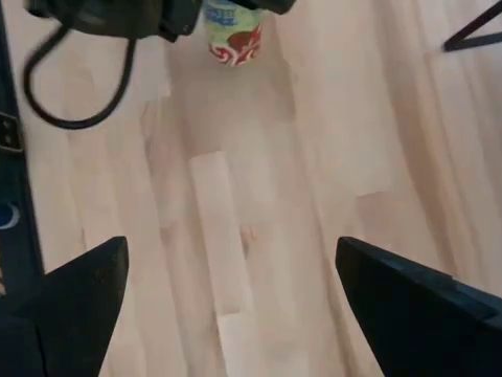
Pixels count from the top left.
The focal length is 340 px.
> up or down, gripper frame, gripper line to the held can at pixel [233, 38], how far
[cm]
You need 7.8 centimetres up.
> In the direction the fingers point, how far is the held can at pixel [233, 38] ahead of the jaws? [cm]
Roughly 27.6 centimetres.
